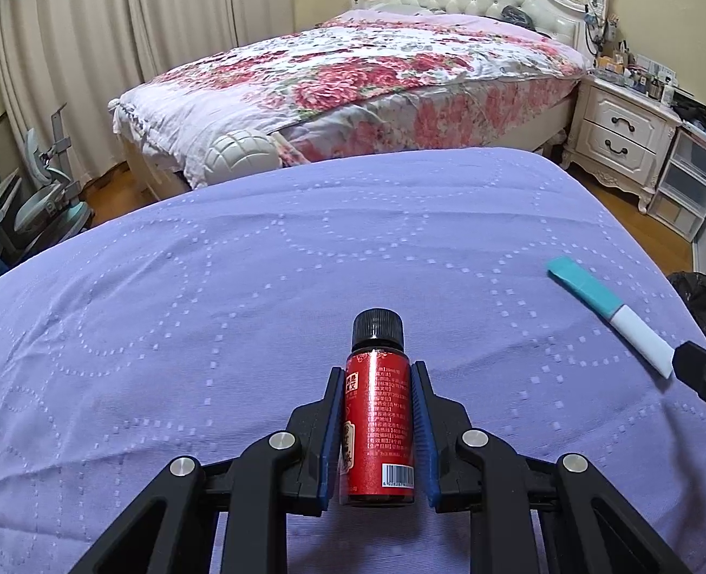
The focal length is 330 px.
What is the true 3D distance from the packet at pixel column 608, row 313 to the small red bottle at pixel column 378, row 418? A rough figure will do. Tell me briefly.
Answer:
5 in or so.
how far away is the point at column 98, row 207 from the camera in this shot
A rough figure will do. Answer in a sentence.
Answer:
It's about 69 in away.
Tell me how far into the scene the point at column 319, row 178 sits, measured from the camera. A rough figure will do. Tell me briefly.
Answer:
Looks like 10 in.
